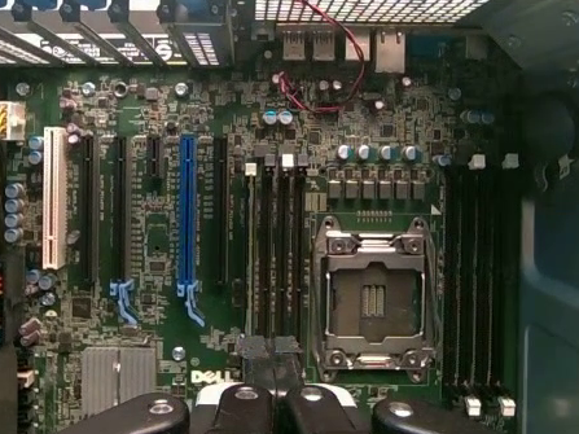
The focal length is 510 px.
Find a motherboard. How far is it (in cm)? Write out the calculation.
Position in the image: (194, 215)
Endpoints: (8, 241), (512, 232)
Size in the image = sqrt((512 - 8)^2 + (241 - 232)^2) = 504 px
Actual size: about 31.4 cm
Depth = focal length * actual size / size in the image = 510 * 31.4 / 504 = 31.8 cm
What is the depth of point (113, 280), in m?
0.317
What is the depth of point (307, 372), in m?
0.318
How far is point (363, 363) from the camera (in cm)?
31.4
